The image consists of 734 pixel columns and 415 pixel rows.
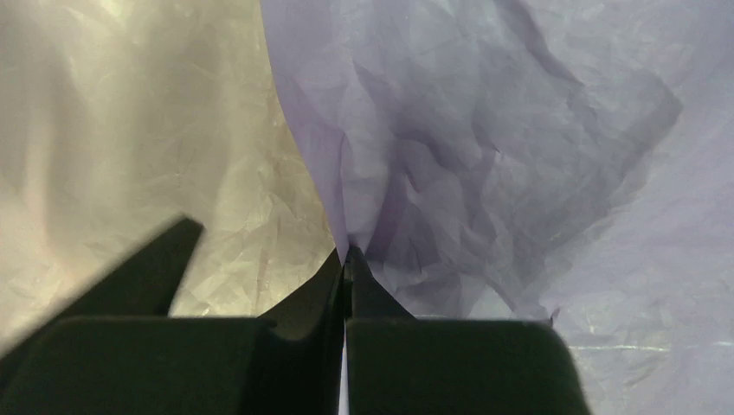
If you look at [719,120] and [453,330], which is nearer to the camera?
[453,330]

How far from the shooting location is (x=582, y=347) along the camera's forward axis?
0.15 metres

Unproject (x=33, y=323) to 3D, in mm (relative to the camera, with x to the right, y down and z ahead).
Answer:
(-165, 59, 185)

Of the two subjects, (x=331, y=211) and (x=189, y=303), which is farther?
(x=189, y=303)

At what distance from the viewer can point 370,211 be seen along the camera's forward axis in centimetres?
14.1

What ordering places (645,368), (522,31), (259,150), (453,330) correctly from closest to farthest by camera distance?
(453,330)
(522,31)
(259,150)
(645,368)

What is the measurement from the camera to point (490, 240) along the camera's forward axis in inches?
5.44

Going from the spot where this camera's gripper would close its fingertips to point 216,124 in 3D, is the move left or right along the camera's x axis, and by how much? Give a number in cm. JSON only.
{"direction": "left", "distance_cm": 4.6}

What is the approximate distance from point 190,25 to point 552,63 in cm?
11.6

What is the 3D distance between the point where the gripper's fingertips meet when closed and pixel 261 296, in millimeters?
44

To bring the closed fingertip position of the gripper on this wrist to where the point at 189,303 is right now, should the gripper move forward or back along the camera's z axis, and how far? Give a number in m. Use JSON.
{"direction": "forward", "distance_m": 0.019}

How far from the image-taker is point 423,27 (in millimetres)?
115

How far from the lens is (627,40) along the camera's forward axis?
4.32 inches

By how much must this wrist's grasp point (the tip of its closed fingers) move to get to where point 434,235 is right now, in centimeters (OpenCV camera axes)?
(3.3, -0.8, -0.8)

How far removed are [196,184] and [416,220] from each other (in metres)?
0.09

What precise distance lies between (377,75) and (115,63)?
9.1 cm

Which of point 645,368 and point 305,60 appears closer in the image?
point 305,60

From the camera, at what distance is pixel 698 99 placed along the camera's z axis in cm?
11.3

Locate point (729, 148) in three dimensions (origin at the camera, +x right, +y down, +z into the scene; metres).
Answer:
(0.116, -0.018, 0.117)

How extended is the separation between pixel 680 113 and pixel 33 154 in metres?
0.23

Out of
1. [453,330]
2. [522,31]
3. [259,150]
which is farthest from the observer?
[259,150]

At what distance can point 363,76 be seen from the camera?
0.12 m

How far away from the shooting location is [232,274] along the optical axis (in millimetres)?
158

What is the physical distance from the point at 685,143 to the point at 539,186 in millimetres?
46

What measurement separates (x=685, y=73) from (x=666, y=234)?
56 millimetres

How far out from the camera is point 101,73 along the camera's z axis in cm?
13.0

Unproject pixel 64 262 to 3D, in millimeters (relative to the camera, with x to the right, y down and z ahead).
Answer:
(-137, 26, 168)
